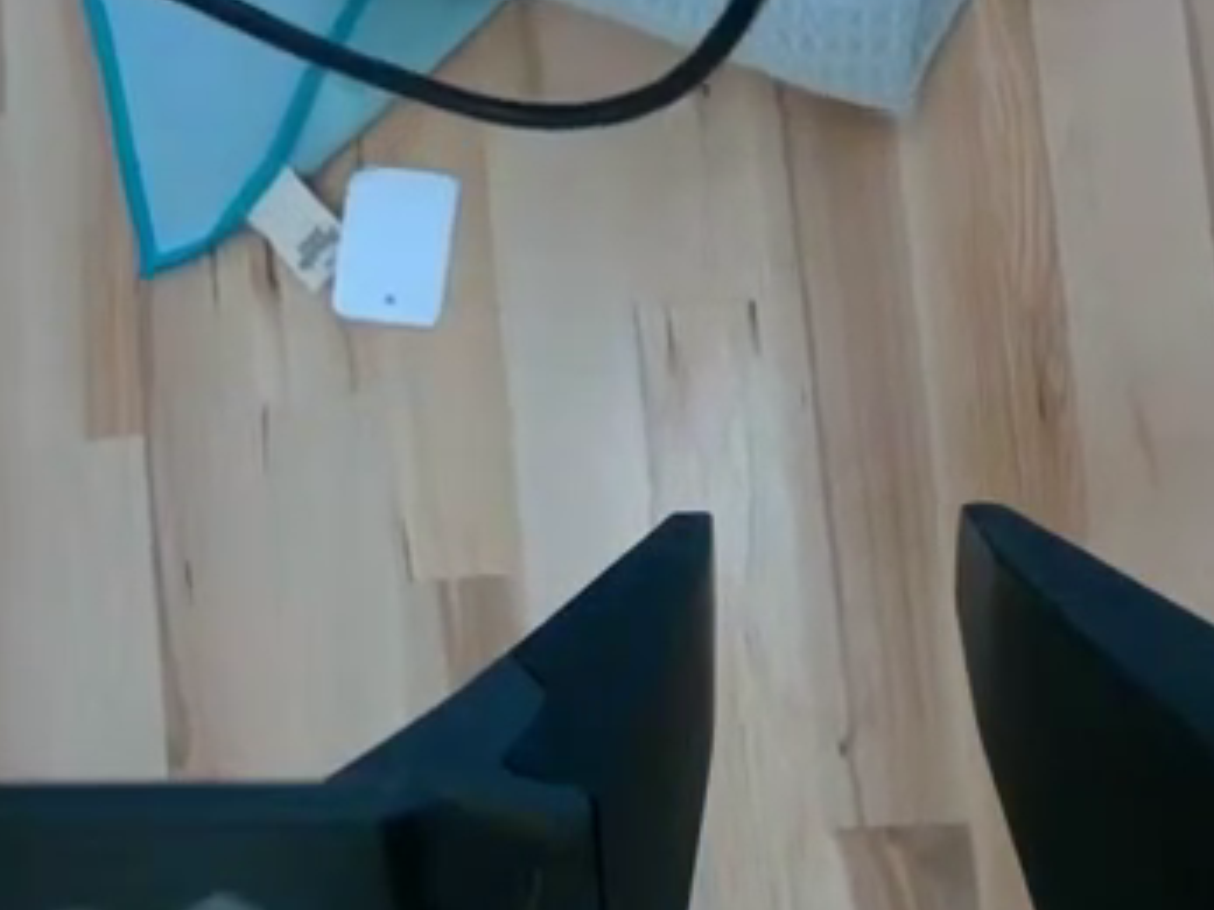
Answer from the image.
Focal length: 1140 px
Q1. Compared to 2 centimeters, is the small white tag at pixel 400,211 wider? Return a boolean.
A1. true

